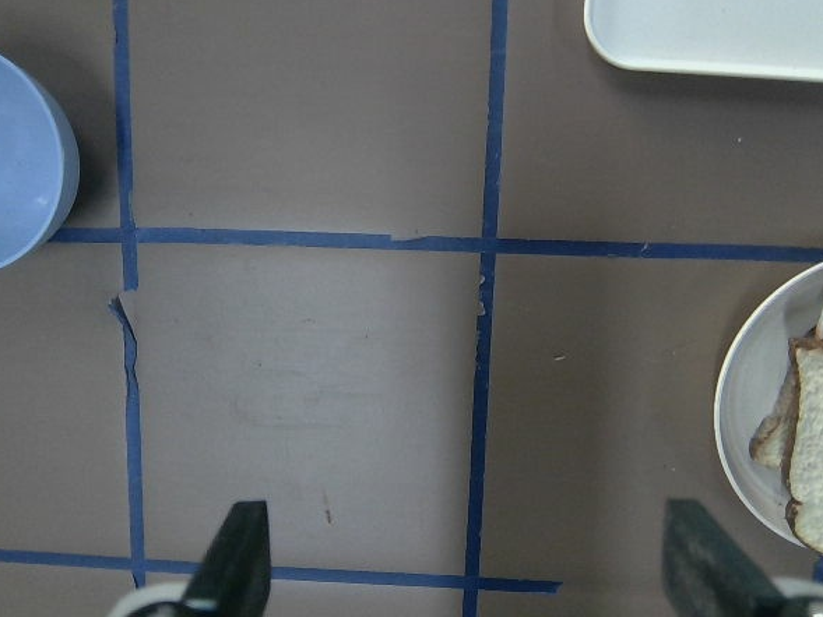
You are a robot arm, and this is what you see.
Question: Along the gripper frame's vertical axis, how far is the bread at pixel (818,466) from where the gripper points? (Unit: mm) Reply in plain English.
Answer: It's 86 mm down.

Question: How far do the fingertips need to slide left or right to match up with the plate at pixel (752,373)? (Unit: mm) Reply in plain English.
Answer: 210 mm right, roughly.

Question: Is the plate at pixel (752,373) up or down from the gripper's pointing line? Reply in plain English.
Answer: Shift down.

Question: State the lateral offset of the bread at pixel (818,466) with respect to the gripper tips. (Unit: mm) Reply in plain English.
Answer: Approximately 244 mm right.

